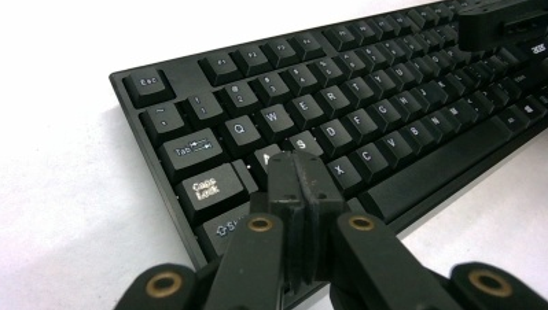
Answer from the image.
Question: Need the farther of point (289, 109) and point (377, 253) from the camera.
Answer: Point (289, 109).

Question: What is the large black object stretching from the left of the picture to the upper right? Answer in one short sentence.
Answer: It is a black computer keyboard.

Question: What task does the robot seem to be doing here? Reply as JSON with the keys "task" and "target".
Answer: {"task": "pressing keys or reaching toward them", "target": "computer keyboard"}

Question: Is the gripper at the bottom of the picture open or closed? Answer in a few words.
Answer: Closed, fingertips together.

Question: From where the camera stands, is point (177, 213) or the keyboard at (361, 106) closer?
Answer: Point (177, 213).

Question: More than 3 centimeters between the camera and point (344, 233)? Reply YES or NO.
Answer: YES.

